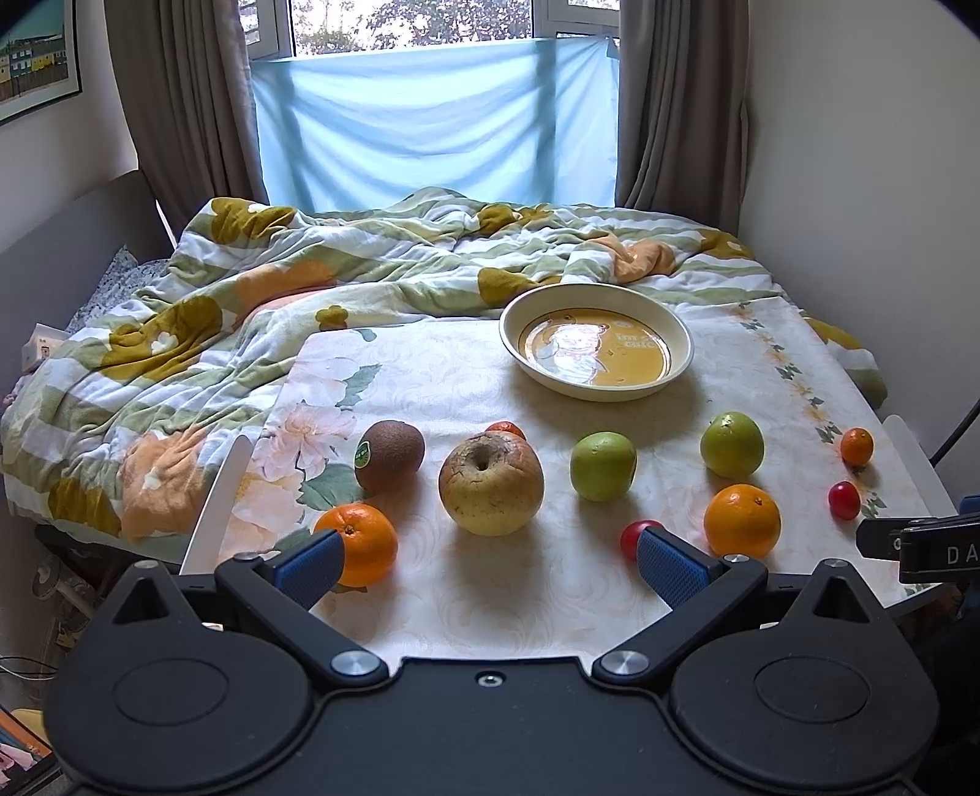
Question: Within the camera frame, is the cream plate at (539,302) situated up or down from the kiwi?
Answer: up

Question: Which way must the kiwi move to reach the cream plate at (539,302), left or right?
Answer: right

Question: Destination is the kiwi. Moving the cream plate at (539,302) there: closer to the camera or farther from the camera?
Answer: closer

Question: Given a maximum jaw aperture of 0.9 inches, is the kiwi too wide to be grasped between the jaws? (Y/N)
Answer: Y

